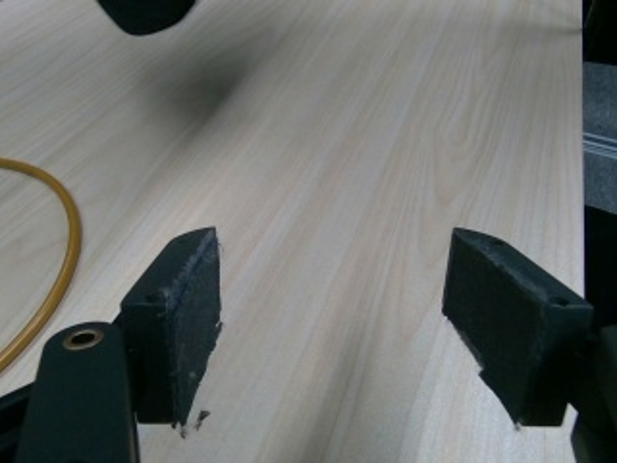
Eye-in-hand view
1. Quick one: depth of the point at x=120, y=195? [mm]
Estimated at 224 mm.
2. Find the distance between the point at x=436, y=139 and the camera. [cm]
The point at x=436, y=139 sits about 25.8 cm away.
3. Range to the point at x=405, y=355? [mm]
Close to 171 mm.
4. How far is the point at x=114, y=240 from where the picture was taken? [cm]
Roughly 20.6 cm.
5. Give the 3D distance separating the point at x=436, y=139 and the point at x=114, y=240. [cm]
It comes to 19.2 cm.
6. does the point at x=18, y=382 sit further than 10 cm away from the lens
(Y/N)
Y
